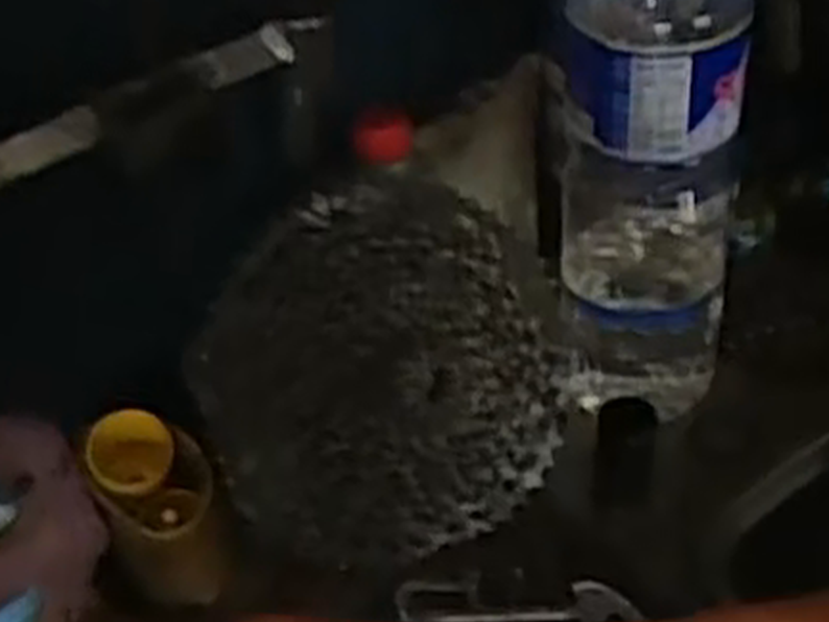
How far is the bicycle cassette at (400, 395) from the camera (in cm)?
71.3
